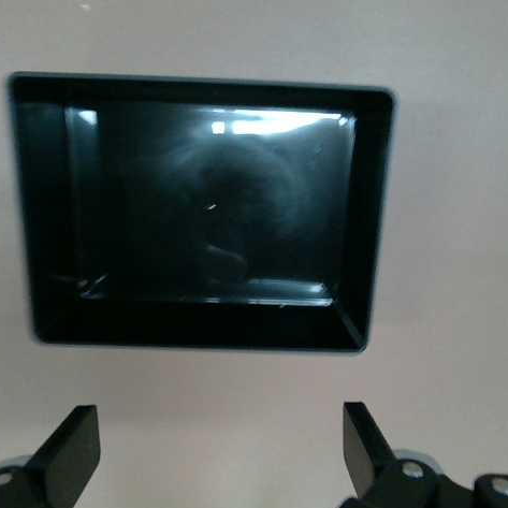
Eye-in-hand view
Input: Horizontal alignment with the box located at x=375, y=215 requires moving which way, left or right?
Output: Right.
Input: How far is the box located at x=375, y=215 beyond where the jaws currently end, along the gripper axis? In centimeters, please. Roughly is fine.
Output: Approximately 23 cm.
